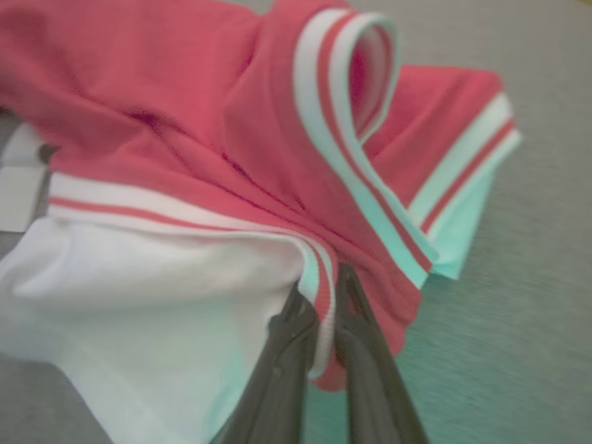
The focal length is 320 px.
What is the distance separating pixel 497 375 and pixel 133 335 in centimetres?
14.6

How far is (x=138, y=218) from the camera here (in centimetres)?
12.4

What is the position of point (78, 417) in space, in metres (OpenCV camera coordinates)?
(-0.088, 0.079, 0.126)

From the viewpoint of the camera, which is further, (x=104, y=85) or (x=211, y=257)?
(x=104, y=85)

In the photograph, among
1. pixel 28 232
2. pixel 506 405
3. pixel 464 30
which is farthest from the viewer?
pixel 464 30

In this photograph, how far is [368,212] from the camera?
10.7 centimetres

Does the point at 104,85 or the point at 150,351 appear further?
the point at 104,85

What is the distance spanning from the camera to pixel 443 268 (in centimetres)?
12.5

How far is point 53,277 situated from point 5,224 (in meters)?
0.064

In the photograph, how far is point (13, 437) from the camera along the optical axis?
4.97 inches

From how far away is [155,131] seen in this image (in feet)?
0.473

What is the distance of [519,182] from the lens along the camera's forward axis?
0.154 metres

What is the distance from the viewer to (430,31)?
211mm

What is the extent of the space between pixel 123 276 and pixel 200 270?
0.027 metres

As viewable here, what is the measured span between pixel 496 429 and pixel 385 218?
9.5 centimetres

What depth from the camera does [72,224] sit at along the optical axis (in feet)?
0.431

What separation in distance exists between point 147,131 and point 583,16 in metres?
0.331

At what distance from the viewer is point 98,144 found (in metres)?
0.147

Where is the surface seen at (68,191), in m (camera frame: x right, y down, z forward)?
(-0.093, -0.012, 0.138)

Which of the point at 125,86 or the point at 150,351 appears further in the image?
the point at 125,86

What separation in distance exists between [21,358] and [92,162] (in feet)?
0.286

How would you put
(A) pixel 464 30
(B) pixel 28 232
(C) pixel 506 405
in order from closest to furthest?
(C) pixel 506 405, (B) pixel 28 232, (A) pixel 464 30

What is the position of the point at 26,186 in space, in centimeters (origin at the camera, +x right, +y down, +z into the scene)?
(-13.2, -1.7, 16.5)
